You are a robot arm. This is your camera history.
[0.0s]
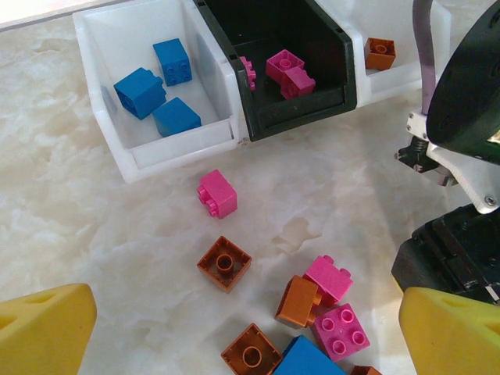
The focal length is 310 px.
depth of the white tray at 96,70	10.8 in
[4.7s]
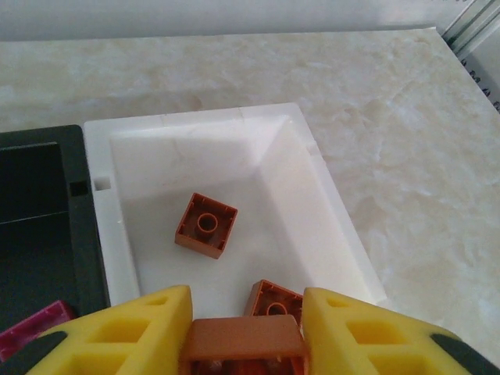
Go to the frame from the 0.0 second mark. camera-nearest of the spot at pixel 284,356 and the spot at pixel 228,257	the spot at pixel 284,356
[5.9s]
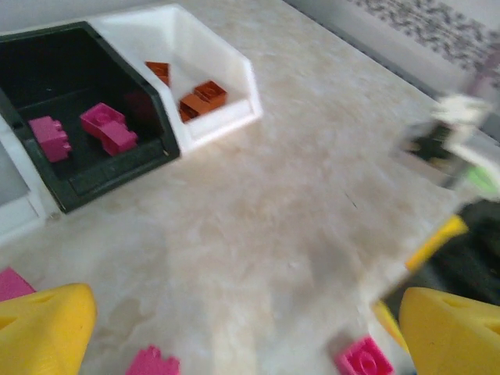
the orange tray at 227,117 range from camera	13.7 in
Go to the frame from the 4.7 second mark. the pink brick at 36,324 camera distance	6.0 in
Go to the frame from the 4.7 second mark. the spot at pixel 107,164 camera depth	5.6 in
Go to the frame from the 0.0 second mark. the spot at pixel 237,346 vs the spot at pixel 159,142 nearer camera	the spot at pixel 237,346
